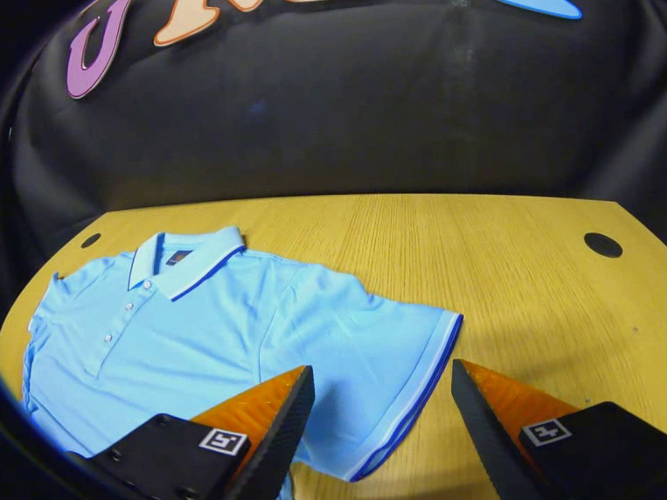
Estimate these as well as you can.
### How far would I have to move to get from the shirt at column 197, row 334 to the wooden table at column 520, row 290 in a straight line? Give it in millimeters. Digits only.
287

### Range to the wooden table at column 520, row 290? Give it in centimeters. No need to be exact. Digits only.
20

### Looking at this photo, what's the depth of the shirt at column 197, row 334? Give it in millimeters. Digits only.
212

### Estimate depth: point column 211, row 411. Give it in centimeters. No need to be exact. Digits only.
9

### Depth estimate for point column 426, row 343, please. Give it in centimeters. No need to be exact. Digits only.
18

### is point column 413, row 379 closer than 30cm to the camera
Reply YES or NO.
YES

